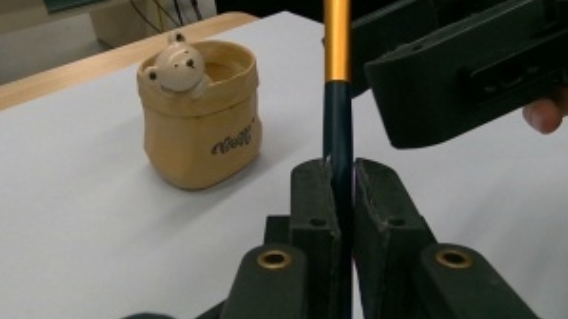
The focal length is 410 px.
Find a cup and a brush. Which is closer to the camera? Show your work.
Cup: pixel (202, 118), depth ≈ 25.4 cm
Brush: pixel (337, 57), depth ≈ 10.1 cm
Depths: 10.1 < 25.4
Answer: brush
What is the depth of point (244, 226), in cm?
26.4
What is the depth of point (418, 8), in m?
0.15
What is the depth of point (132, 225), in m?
0.26
